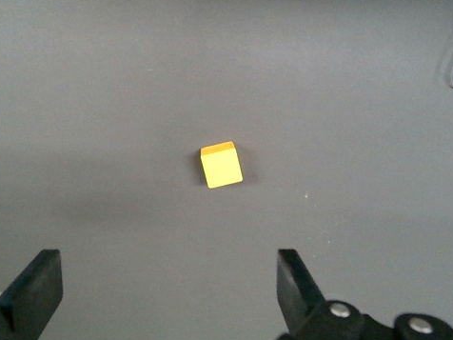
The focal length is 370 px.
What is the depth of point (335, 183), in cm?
57.0
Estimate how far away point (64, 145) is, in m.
0.570
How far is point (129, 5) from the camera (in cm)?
53.0
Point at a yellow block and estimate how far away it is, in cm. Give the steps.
Position in the image: (218, 158)
Edge pixels: (216, 145), (225, 184)
Apparent size = √((225 - 216)² + (184 - 145)²) = 40 px
Actual size ≈ 5.8 cm
Depth = focal length × actual size / apparent size = 370 × 5.8 / 40 = 53.6 cm
